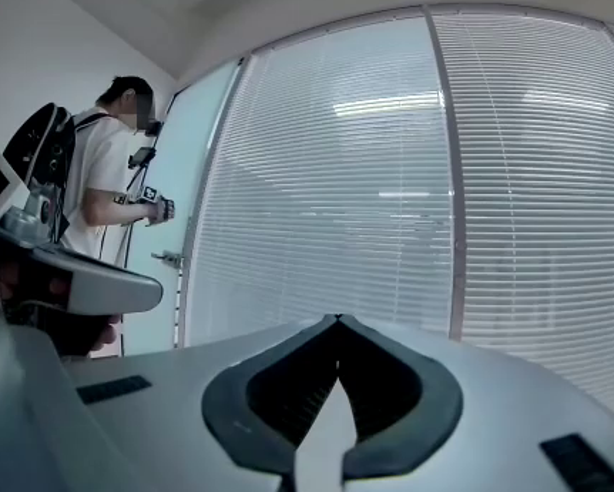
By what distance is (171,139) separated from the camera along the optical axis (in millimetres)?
1315

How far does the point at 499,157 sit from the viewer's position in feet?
1.398

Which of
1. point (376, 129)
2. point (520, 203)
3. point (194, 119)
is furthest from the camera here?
point (194, 119)

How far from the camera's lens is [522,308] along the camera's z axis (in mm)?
382

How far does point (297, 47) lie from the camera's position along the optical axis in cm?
85.4

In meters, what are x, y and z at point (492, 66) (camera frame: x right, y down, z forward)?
(0.638, -0.604, 0.418)

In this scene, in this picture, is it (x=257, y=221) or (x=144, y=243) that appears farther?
(x=144, y=243)

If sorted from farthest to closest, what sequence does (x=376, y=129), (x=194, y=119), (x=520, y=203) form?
(x=194, y=119) → (x=376, y=129) → (x=520, y=203)

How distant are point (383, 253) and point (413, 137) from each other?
0.371 metres

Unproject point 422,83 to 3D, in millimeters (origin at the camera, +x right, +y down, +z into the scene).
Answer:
(394, -555, 545)

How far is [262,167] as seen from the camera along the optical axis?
2.707ft

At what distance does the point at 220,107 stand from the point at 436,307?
4.549 ft

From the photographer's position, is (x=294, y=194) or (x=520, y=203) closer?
(x=520, y=203)

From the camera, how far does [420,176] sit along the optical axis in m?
0.540

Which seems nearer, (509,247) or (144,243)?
(509,247)

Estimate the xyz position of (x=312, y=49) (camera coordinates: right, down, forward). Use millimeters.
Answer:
(1, -966, 801)

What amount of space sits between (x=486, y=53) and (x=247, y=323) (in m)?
1.334

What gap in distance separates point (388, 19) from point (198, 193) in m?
1.255

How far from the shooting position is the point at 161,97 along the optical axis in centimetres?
138.7

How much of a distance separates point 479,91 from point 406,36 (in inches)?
17.21

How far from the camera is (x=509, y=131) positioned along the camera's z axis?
0.407 m

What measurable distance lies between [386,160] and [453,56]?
20.52 inches

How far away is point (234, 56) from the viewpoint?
3.459ft
